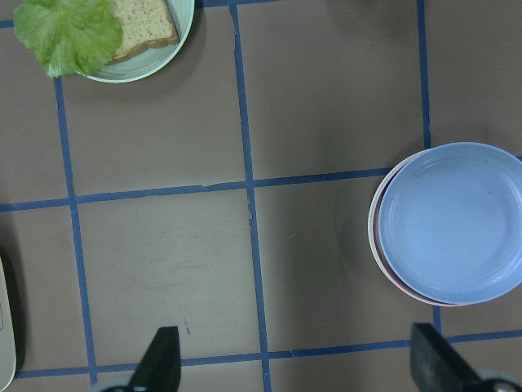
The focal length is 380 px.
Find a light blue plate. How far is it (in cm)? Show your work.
Pixel: (450, 214)
Endpoints: (450, 144), (450, 302)
Size in pixels = 302 − 144 = 158 px
Real size ≈ 20.8 cm
Depth = focal length × real size ÷ size in pixels = 380 × 20.8 ÷ 158 = 50.0 cm
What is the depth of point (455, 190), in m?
0.503
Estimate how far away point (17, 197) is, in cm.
51.5
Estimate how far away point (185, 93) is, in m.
0.503
